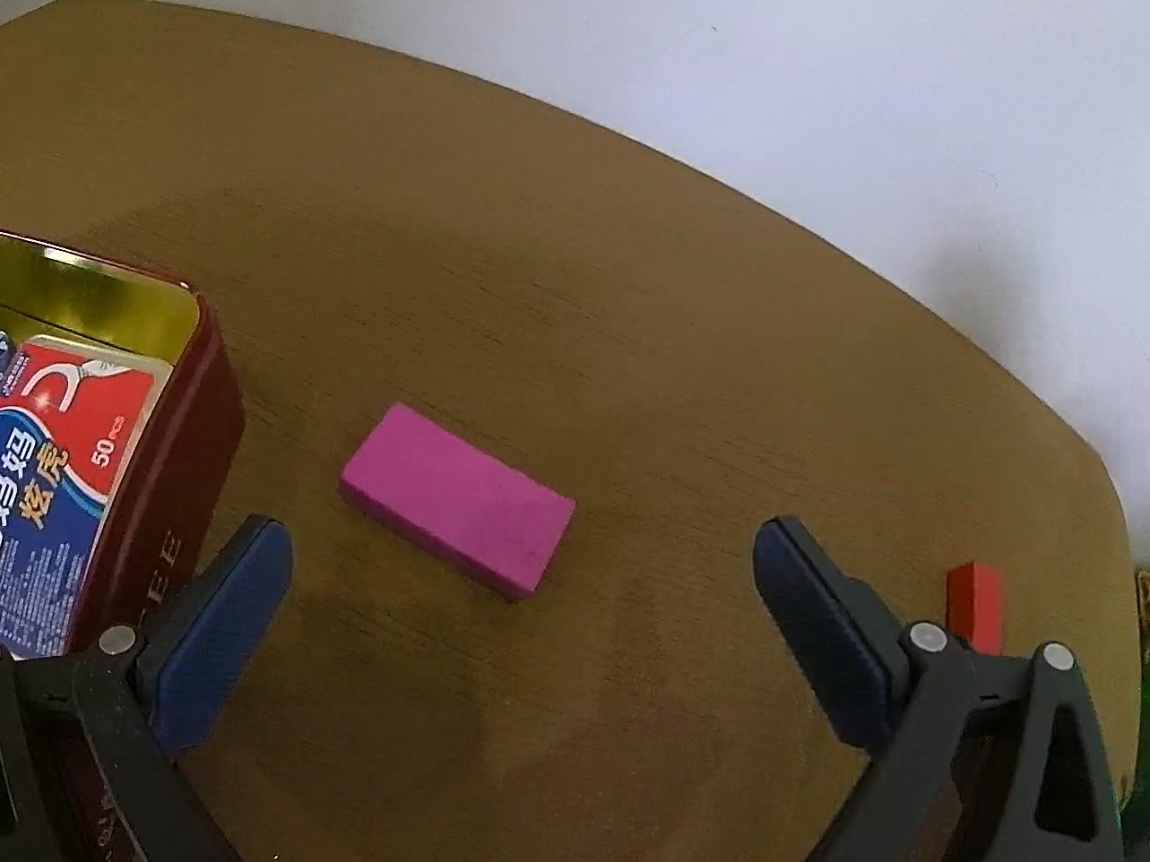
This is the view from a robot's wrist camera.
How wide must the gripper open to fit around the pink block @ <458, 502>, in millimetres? 32 millimetres.
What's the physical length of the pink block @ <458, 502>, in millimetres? 61 millimetres.
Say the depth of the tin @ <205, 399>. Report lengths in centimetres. 12.4 centimetres.
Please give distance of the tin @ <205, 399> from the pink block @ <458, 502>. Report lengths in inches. 2.9 inches.
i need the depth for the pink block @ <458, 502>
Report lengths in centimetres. 14.6 centimetres.
